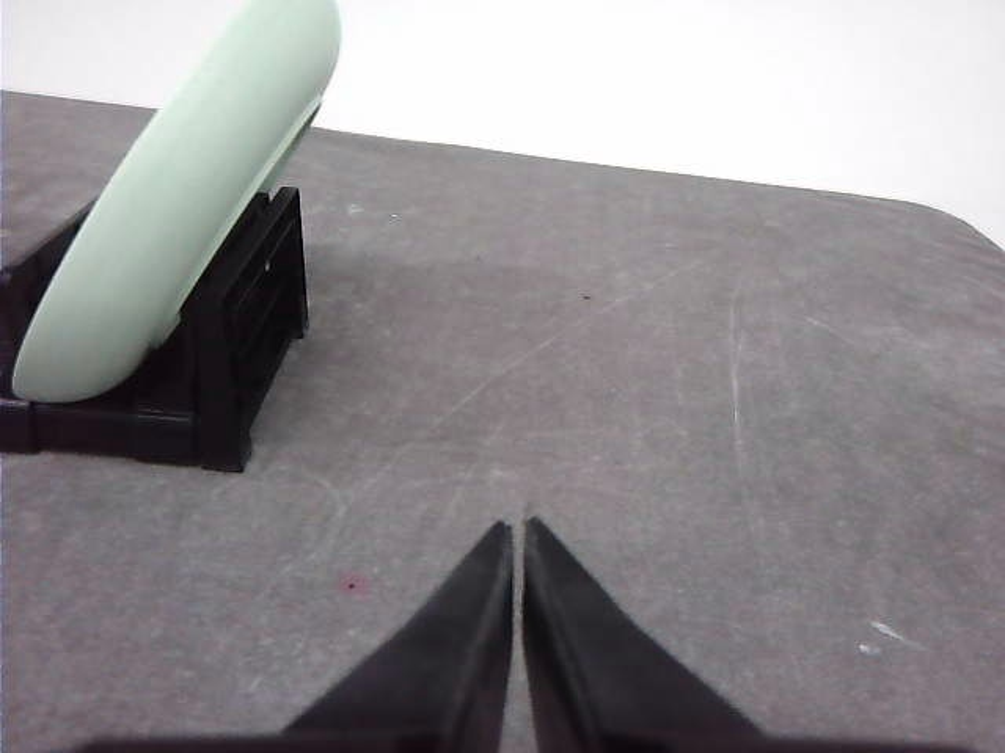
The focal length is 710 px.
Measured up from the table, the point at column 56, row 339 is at 8.0 centimeters.
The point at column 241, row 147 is 13.3 centimeters above the table.
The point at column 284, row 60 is 15.4 centimeters above the table.
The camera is 20.6 centimeters above the table.
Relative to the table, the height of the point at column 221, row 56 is 15.8 centimeters.
